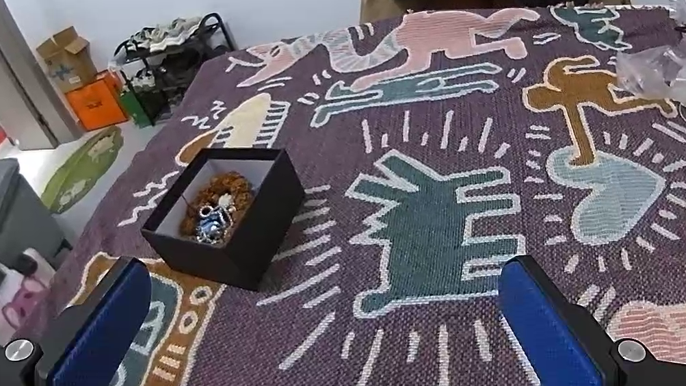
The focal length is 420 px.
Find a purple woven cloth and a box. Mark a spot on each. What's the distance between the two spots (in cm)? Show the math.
Purple woven cloth: pixel (371, 384), depth ≈ 24.4 cm
Box: pixel (239, 263), depth ≈ 31.7 cm
Difference in the image plane ≈ 11.7 cm
Depth difference = 31.7 − 24.4 = 7.3 cm
Distance = √(difference in the image plane² + depth difference²) = √(11.7² + 7.3²) = 13.8 cm
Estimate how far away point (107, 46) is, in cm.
231.0
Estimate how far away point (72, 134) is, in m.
2.623
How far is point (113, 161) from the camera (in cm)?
218.7
